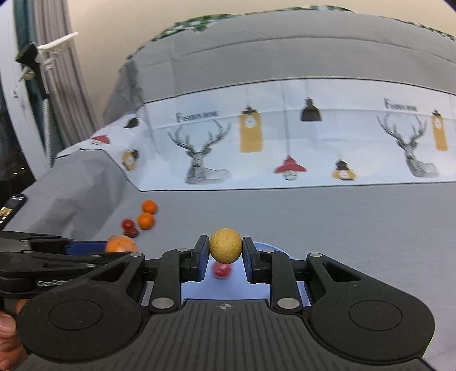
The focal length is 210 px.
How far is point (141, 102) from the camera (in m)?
0.619
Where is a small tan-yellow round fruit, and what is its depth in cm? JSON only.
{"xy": [225, 249], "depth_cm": 12.7}
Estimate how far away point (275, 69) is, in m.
0.500
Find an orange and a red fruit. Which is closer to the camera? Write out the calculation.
Orange: pixel (121, 245), depth ≈ 19.7 cm
Red fruit: pixel (221, 270), depth ≈ 29.9 cm
Comparison: 19.7 < 29.9
Answer: orange
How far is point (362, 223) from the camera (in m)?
0.334
